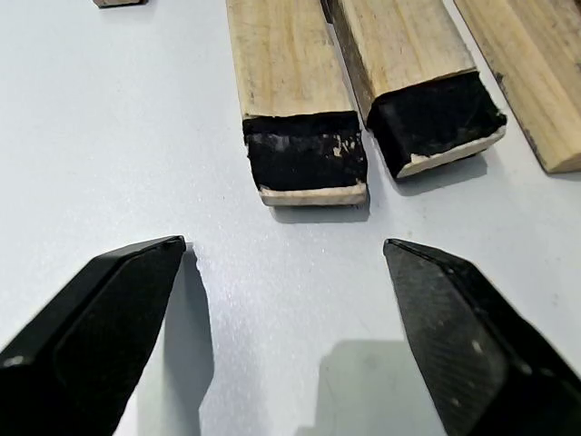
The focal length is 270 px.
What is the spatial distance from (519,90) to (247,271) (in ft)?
0.46

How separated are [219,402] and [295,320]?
3.6 cm

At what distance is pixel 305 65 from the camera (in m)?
0.11

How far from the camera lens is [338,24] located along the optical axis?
128 millimetres

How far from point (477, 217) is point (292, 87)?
3.51 inches

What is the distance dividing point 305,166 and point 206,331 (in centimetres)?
6.8

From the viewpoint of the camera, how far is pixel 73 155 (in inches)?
4.62

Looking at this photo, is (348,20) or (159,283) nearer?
(159,283)

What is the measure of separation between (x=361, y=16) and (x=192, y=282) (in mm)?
126

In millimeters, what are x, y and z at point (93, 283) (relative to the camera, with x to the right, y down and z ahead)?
(-45, 11, 62)

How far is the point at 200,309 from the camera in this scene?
0.10 metres

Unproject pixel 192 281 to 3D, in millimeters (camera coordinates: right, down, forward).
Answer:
(-37, 18, 103)

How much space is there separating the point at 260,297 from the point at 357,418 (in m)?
0.05

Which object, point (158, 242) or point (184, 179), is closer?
point (158, 242)

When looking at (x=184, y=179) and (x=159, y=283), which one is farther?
(x=184, y=179)

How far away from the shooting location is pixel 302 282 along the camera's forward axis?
103 mm

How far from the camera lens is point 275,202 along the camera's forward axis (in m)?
0.10

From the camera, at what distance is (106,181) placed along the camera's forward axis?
115 mm

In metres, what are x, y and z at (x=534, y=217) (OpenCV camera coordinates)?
(0.098, -0.007, 0.111)

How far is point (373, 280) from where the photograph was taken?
0.10 meters

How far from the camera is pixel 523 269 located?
10.5 cm
